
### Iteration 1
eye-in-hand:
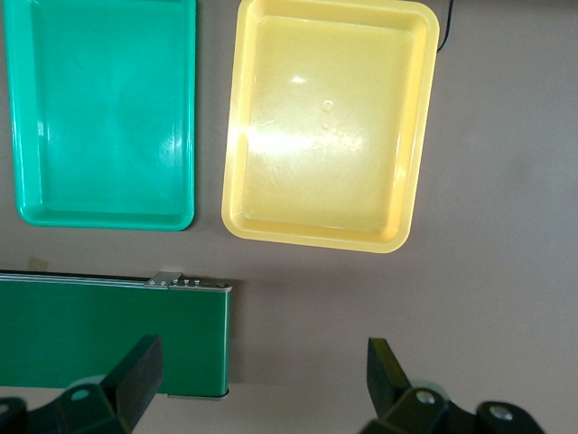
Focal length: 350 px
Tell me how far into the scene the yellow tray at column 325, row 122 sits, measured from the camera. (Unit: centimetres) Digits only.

49.6

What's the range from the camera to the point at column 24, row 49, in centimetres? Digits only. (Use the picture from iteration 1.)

47.9


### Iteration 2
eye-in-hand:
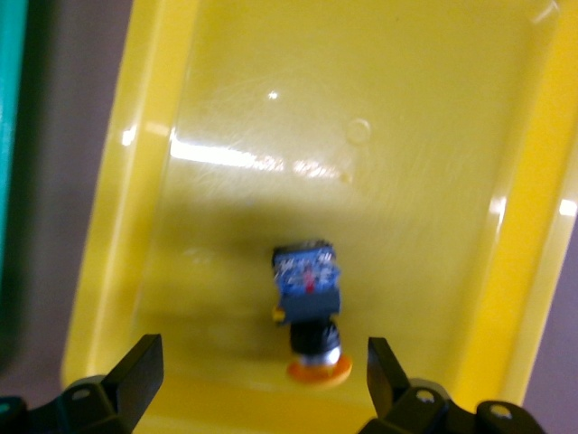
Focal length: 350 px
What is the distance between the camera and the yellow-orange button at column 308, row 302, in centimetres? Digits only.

19.4


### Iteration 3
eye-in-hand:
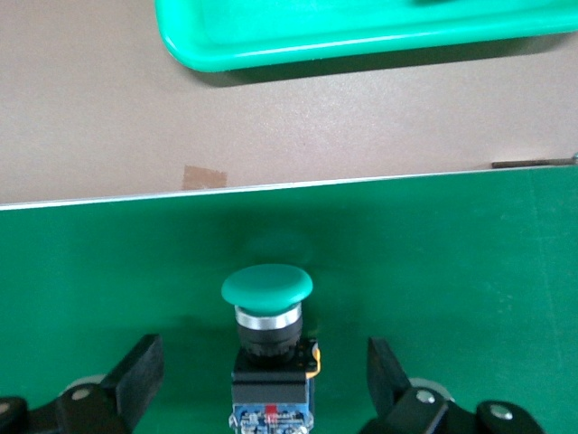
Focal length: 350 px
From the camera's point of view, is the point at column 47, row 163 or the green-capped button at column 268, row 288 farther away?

point at column 47, row 163

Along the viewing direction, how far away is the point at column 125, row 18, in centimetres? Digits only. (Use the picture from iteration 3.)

22.3

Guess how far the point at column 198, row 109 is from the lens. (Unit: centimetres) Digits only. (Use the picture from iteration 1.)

49.6

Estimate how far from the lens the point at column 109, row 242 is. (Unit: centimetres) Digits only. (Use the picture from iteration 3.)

17.1

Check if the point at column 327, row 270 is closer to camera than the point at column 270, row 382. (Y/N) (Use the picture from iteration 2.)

Y

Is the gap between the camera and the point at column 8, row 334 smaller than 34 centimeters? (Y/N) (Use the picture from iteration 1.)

N

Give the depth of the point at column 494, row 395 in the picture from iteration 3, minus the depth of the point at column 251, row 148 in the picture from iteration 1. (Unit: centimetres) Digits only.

-33.1

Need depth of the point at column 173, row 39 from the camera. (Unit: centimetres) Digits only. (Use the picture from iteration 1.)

48.4

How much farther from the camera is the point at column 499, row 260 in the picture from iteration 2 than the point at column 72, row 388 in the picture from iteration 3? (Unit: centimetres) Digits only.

11.8

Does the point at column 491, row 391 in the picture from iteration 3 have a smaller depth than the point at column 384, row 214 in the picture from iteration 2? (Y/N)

Y

